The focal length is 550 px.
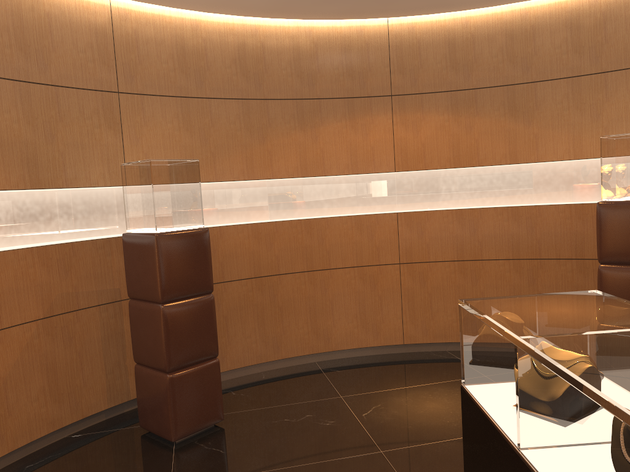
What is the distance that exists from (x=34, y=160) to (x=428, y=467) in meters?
3.34

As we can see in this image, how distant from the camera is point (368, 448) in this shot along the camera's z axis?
361 centimetres

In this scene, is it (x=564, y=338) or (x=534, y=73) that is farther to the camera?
(x=534, y=73)

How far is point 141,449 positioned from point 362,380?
1.98 meters

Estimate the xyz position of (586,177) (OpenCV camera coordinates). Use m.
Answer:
(2.47, -0.53, 4.97)

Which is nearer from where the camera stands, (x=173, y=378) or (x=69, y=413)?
(x=173, y=378)

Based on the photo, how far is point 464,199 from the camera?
17.6ft

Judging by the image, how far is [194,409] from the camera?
3.90 metres

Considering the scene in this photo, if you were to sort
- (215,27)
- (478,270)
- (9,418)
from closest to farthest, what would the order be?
(9,418), (215,27), (478,270)

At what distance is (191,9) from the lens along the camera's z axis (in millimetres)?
4618

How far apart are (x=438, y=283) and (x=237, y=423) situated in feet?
8.09

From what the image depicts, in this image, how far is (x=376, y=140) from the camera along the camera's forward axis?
5.38 meters

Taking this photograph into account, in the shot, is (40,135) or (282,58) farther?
(282,58)

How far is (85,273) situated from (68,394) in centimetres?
90

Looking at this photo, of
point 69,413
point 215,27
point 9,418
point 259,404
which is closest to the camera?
point 9,418

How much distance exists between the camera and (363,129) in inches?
211

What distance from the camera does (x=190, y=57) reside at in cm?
476

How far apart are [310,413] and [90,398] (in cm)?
170

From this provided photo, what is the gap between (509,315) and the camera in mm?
2002

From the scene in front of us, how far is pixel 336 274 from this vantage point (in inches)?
214

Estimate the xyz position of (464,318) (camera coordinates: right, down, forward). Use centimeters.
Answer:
(62, 34, 226)

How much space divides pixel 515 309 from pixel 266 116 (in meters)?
3.56

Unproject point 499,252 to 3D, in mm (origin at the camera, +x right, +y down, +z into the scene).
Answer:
(1802, 159, 5335)
